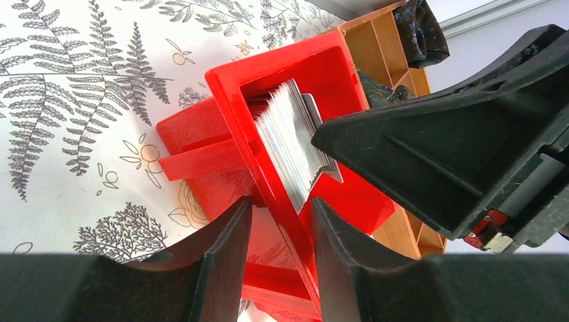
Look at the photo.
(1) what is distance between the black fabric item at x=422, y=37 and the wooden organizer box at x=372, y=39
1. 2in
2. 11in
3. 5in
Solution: 3.
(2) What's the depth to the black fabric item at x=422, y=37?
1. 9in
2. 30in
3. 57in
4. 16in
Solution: 4.
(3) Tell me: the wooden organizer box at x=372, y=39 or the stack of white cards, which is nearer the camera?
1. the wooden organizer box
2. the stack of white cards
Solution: 2.
